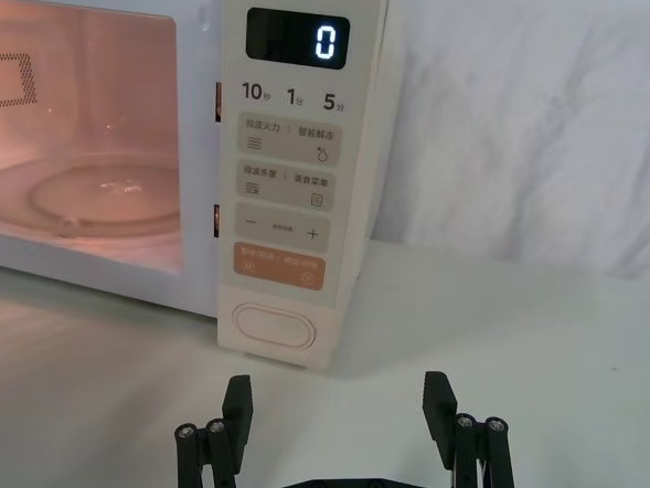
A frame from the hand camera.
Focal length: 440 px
Can you measure the black display at pixel (297,36) to point (194,233)? Use millimetres.
136
Straight-line distance, the orange rectangular key at pixel (281,266) to the wide cream pill-shaped button at pixel (275,328)? Use millimetres.
48
How far off is the wide cream pill-shaped button at pixel (275,328) from whoever took this picture? Use millimetres.
292
From this vantage point, how far off is the orange rectangular key at pixel (281,266)? Use millimetres.
271
Quick one: depth of the black display at pixel (297,36)? Use millimetres.
217
what's the real distance point (257,133) to point (97,168)
Use millimetres.
358
What depth does the camera see point (363,23) at? Use millimetres.
209
Can you tell me whether point (554,70) or point (257,133) is closer to the camera?
point (257,133)
